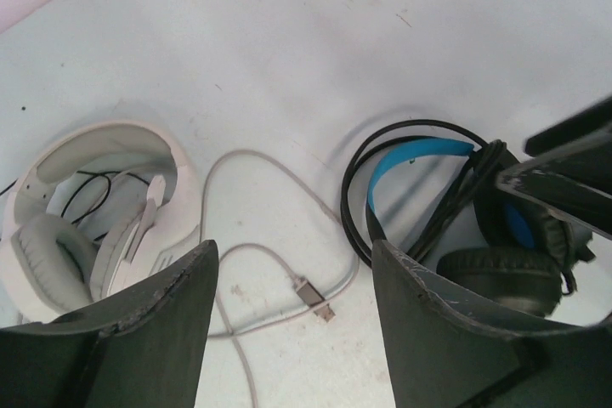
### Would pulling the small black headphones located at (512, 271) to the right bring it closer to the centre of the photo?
no

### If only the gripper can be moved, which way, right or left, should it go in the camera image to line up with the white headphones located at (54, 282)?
left

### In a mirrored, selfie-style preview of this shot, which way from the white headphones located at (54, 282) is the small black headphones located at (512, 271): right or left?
left

